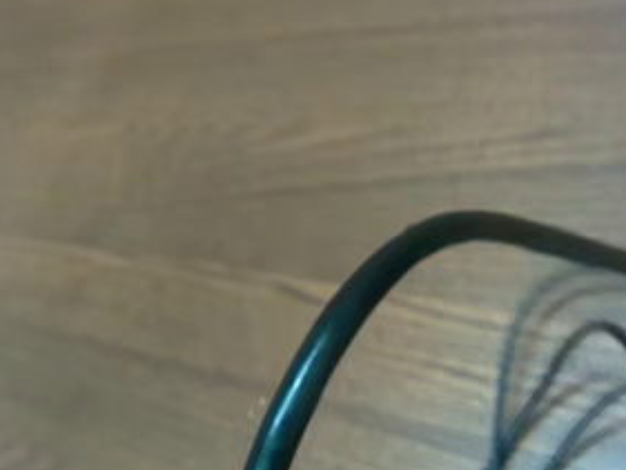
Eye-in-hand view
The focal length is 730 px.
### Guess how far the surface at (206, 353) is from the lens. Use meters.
About 0.481 m

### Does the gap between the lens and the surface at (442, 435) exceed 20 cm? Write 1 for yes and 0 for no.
1

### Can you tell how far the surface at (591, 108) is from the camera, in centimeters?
About 44.5 cm

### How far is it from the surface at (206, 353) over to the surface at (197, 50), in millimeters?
About 294 mm

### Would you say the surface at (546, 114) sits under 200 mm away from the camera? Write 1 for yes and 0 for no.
0

